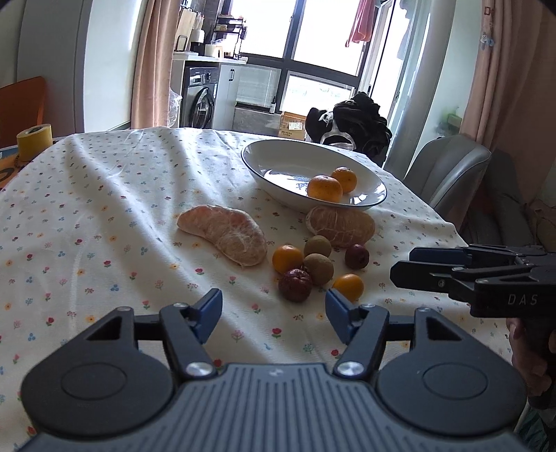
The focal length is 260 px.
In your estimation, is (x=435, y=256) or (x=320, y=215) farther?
(x=320, y=215)

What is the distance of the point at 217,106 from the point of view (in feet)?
6.962

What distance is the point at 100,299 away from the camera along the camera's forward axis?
0.518 ft

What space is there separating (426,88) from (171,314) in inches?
57.80

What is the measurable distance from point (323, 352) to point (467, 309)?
0.620ft

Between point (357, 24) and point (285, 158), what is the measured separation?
2052mm

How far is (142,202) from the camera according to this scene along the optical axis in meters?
0.264

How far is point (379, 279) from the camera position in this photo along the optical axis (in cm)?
24.2

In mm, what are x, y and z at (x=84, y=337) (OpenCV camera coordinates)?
(-62, 34, 62)

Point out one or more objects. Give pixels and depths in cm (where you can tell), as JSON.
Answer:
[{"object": "tabletop", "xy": [86, 208], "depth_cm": 23.2}, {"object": "grey chair", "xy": [448, 174]}]

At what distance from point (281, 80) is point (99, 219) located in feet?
9.329

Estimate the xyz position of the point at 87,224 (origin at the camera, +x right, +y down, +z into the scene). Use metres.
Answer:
(-0.191, -0.007, 0.213)

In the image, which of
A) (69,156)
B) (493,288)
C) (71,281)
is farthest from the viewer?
(69,156)

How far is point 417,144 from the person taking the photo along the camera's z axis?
1.182 metres

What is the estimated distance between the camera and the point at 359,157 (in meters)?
0.585

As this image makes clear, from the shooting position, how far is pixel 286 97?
264.5 centimetres

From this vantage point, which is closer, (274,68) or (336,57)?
(336,57)

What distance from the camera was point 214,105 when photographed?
1991mm
